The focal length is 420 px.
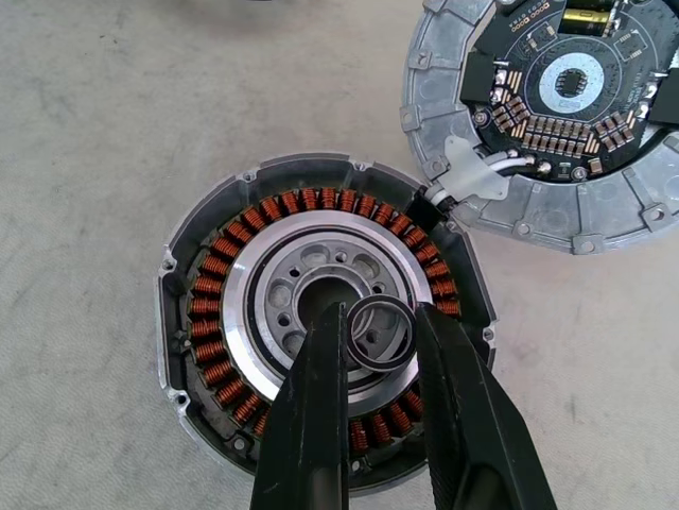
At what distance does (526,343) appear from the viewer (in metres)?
0.150

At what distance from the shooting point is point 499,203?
0.123m

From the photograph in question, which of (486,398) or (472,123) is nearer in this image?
(486,398)

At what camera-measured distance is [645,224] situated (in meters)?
0.110

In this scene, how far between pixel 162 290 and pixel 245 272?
0.86 inches

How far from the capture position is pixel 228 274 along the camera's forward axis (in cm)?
11.6

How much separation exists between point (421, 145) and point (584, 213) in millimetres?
50

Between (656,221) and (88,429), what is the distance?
16.2 cm

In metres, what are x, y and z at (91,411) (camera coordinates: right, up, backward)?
(-0.068, -0.045, -0.116)

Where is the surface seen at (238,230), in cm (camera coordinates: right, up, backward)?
(-2.8, 0.7, -12.2)

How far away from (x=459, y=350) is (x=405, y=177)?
0.067m

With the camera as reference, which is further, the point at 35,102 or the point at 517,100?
the point at 35,102

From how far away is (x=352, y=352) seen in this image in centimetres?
9.9

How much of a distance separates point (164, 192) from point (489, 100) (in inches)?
4.34

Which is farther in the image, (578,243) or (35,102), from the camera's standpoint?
(35,102)

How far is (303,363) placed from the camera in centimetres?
7.5

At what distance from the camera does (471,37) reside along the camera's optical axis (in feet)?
0.399

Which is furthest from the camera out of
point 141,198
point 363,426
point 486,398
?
point 141,198

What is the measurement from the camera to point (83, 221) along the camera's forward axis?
0.137 metres

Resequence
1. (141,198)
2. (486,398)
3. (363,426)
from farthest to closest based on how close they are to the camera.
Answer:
(141,198)
(363,426)
(486,398)

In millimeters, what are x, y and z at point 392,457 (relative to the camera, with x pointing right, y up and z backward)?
(15, -52, -106)

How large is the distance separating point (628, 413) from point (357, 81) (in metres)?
0.168

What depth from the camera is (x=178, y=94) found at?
164 millimetres
